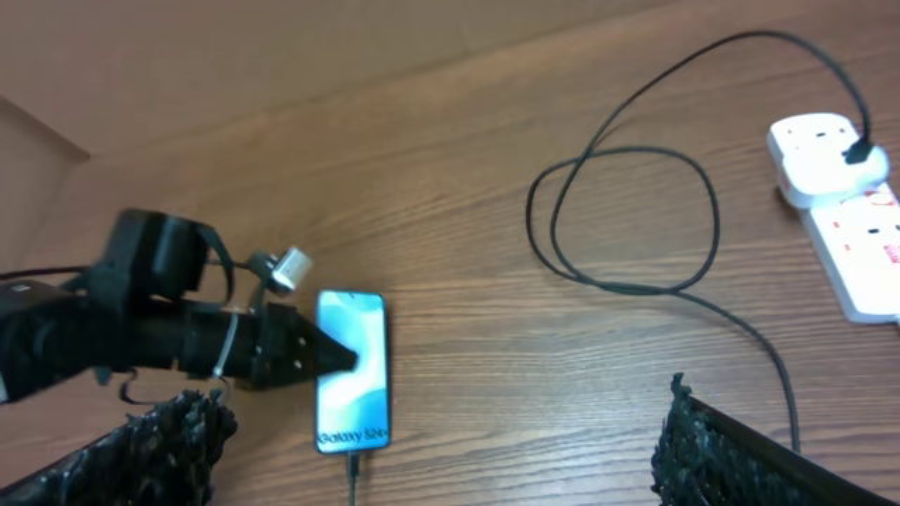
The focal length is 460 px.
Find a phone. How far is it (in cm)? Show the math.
Location: (352, 311)
Opposite edges: (352, 291), (352, 450)
Apparent size = 450 − 291 = 159 px
Actual size ≈ 16.3 cm
Distance from the camera = focal length × actual size / apparent size = 460 × 16.3 / 159 = 47.2 cm
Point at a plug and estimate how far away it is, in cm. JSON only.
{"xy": [833, 167], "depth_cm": 38.3}
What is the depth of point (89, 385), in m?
0.64
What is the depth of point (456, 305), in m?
0.51
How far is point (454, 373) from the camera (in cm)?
47.2
